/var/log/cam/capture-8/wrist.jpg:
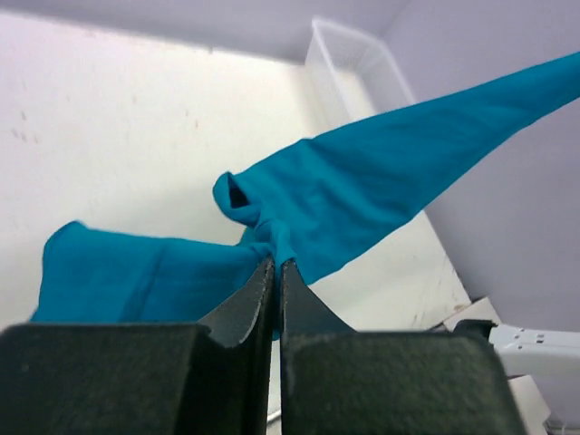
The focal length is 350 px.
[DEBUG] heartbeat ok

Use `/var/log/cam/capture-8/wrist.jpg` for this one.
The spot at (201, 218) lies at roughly 22.2 inches from the camera.
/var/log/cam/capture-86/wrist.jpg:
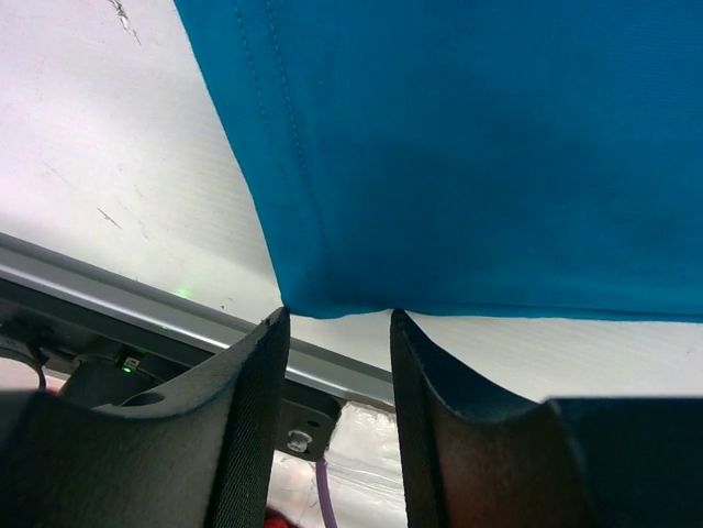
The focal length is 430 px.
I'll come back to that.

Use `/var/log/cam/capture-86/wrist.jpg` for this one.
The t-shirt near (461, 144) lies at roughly 3.9 inches from the camera.
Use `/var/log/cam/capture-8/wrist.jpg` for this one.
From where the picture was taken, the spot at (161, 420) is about 1.2 inches away.
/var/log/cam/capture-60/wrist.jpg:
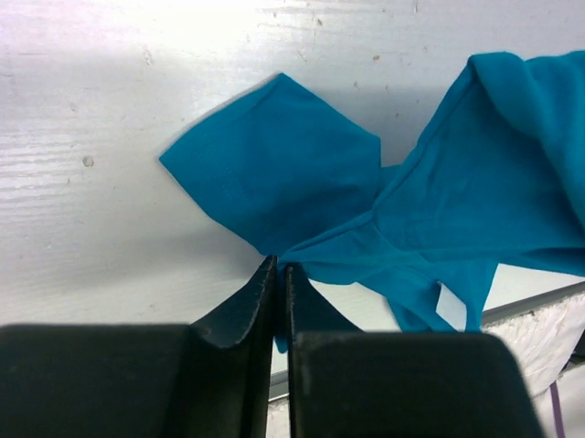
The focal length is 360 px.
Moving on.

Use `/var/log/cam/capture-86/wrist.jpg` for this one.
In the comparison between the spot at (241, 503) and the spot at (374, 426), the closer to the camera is the spot at (241, 503).
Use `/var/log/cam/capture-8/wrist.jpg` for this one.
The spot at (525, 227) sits 30.1 inches from the camera.
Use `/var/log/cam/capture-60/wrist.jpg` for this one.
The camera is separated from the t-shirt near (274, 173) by 6.6 inches.
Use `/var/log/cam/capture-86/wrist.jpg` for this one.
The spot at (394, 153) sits 4.2 inches from the camera.
